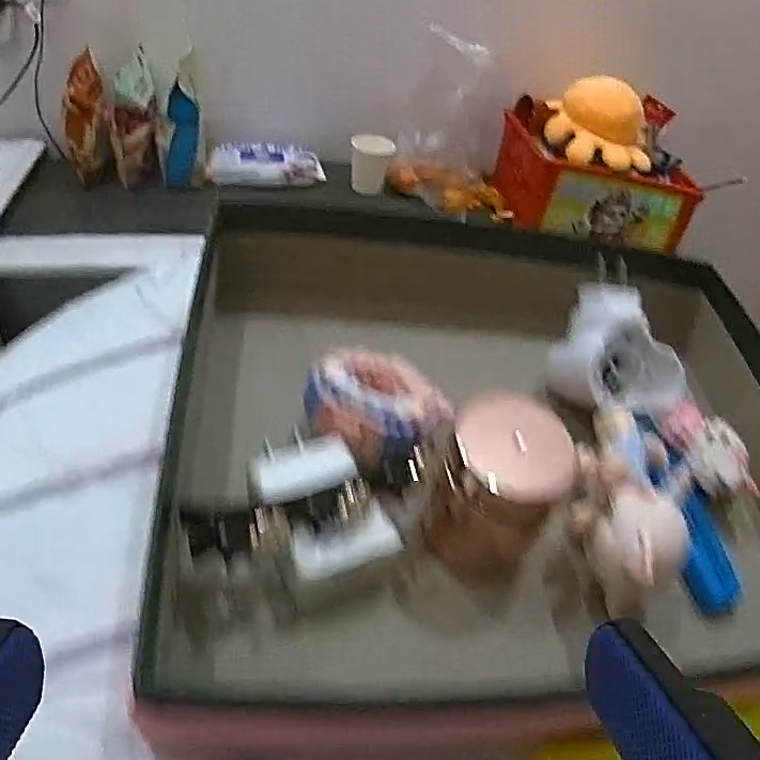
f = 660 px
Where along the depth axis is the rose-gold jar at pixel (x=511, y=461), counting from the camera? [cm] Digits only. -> 21.3
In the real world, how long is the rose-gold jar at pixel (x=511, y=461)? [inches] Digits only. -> 2.7
